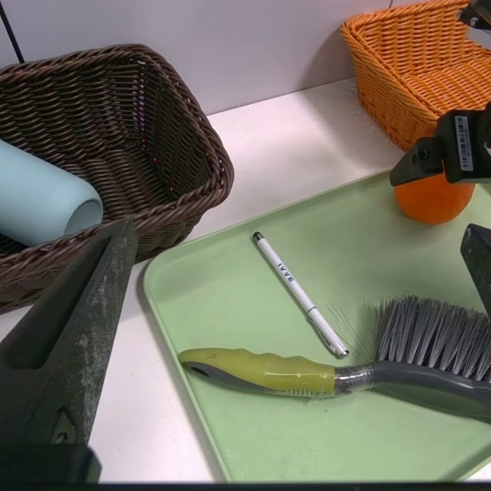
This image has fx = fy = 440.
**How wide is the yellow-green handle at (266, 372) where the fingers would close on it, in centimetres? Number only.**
2.6

